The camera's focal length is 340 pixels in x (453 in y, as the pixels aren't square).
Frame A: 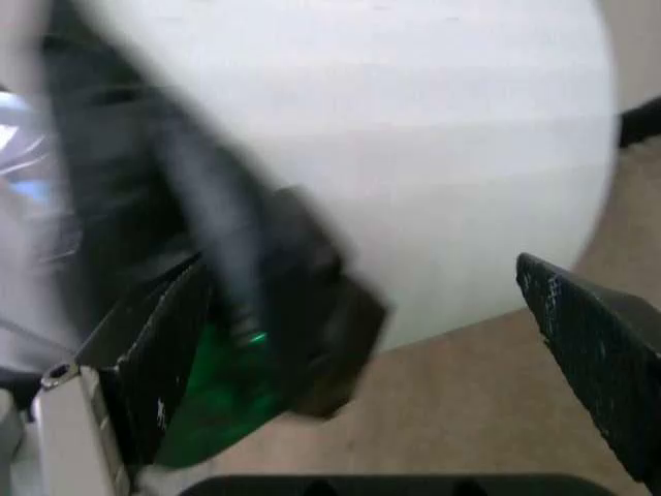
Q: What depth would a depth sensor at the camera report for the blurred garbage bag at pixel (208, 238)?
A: About 12 centimetres.
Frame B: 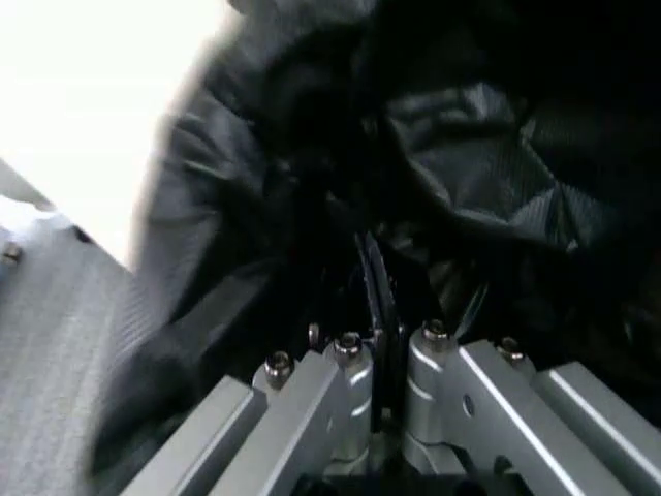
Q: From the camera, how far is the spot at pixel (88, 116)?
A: About 38 centimetres.
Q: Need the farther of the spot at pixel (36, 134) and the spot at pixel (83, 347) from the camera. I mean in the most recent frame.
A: The spot at pixel (83, 347).
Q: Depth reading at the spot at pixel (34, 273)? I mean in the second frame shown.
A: About 90 centimetres.
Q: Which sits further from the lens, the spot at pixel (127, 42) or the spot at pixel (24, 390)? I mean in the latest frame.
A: The spot at pixel (24, 390).
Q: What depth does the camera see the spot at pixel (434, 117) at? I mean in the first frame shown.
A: About 16 centimetres.
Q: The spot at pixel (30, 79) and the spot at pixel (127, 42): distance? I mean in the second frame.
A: About 13 centimetres.
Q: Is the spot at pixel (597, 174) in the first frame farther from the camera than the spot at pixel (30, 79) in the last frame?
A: Nope.
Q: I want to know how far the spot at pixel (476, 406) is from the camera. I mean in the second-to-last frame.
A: About 49 centimetres.
